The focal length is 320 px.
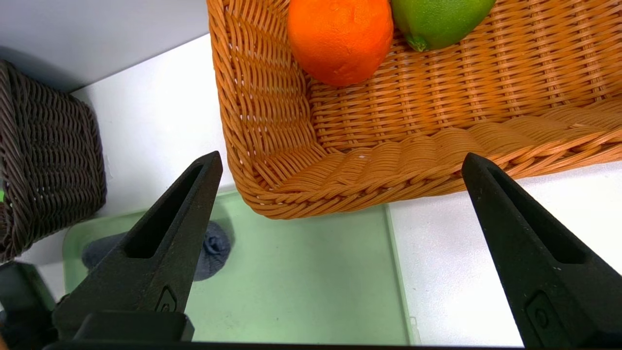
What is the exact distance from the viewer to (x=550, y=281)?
70 millimetres

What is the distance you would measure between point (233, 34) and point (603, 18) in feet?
0.789

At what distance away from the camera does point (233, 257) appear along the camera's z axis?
0.990 ft

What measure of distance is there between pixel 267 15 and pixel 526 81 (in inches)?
7.61

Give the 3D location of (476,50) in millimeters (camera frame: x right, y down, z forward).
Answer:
(117, -91, 224)

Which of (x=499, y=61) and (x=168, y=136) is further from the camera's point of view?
(x=168, y=136)

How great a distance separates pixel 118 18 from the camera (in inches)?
10.90

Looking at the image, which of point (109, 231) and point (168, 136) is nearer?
point (168, 136)

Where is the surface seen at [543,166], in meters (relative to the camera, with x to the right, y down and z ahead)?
(0.110, -0.005, 0.150)

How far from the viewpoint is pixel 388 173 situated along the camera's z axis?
18.4 cm

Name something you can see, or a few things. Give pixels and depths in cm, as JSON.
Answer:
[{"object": "green fruit", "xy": [437, 19], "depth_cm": 19.1}, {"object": "dark basket", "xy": [48, 161], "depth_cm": 30.2}, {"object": "orange fruit", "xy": [340, 39], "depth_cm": 19.4}]

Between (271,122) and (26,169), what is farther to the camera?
(26,169)

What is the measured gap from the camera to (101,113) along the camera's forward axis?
374 mm

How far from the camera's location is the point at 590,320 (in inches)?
2.37

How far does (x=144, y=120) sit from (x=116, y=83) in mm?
65

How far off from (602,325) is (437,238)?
188 millimetres

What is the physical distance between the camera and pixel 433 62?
23.4cm

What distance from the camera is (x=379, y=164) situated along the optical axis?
20.3 cm
